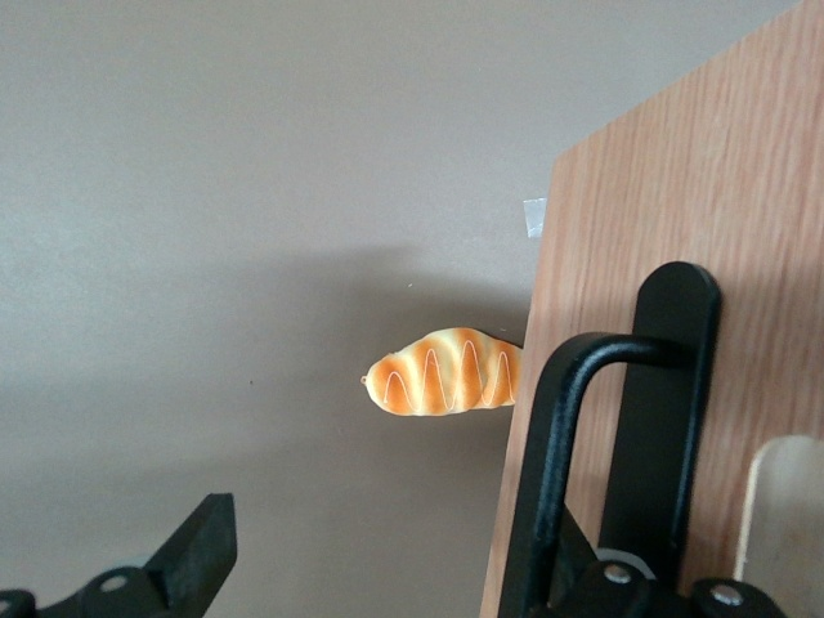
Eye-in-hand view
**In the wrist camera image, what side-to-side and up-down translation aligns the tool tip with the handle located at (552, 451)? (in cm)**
right: 4.5cm, up: 2.7cm

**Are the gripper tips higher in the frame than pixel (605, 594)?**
yes

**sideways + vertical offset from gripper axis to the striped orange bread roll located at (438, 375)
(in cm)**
right: 2.9cm, down: 2.0cm

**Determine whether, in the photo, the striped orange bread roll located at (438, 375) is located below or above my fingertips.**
above

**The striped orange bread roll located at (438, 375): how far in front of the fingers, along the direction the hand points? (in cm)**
roughly 18.7cm

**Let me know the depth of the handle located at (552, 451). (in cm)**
roughly 12.0cm

